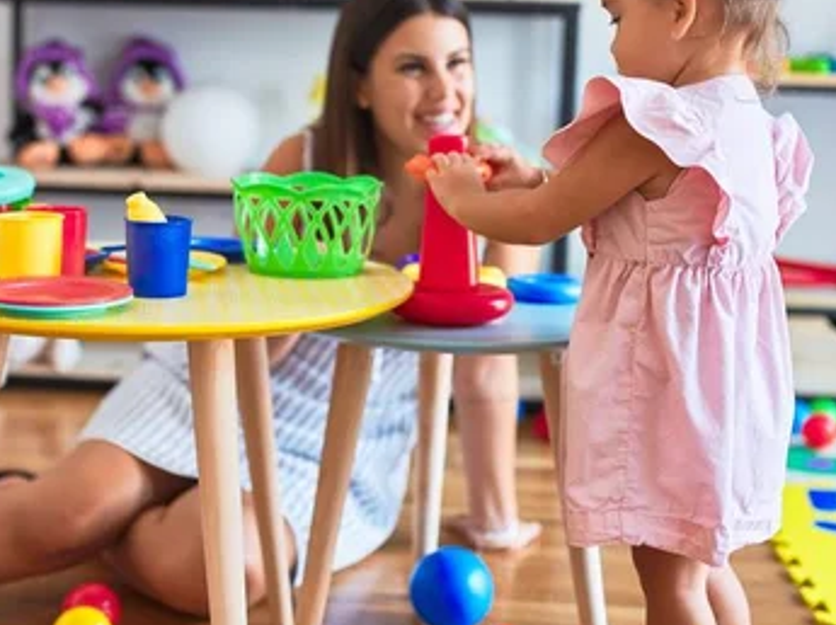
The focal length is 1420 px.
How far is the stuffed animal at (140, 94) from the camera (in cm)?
286.9
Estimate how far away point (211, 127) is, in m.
2.72
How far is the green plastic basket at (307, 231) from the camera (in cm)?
134.2
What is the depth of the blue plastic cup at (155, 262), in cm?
120.4
